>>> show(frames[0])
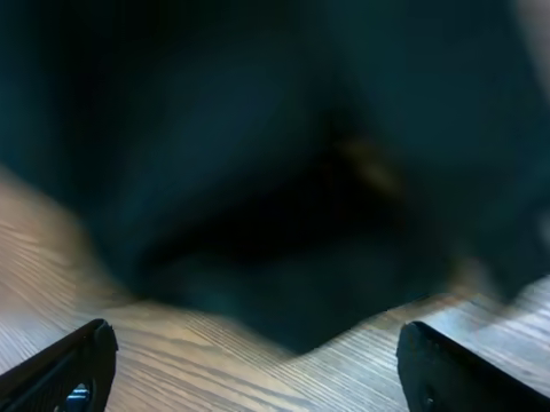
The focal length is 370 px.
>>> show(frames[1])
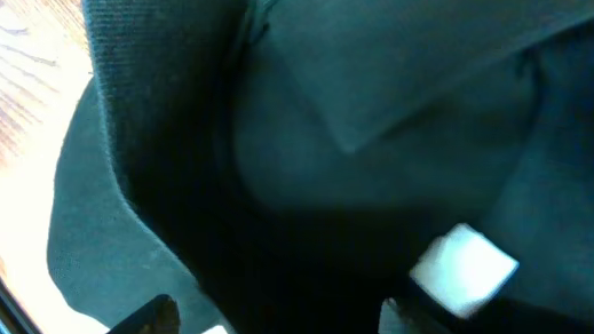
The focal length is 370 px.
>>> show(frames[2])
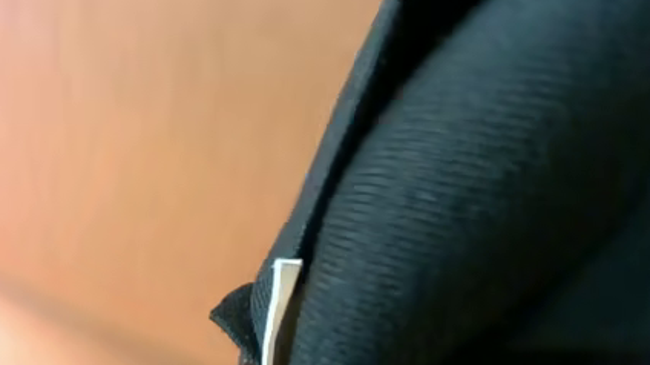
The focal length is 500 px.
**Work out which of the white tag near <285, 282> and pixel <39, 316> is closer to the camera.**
white tag near <285, 282>

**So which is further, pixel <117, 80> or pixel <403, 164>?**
pixel <117, 80>

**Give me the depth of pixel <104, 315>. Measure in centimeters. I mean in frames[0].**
44.0

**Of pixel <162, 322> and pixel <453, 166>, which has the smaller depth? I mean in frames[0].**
pixel <453, 166>

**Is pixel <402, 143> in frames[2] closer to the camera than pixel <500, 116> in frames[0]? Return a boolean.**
True

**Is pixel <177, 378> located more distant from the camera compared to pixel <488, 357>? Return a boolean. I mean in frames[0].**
True

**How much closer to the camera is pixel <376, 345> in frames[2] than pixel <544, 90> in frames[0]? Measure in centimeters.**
22.3

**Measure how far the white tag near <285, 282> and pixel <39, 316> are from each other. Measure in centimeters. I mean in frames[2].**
107.6

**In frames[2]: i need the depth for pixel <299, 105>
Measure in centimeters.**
35.7

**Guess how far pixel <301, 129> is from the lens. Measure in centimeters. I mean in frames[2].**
37.5

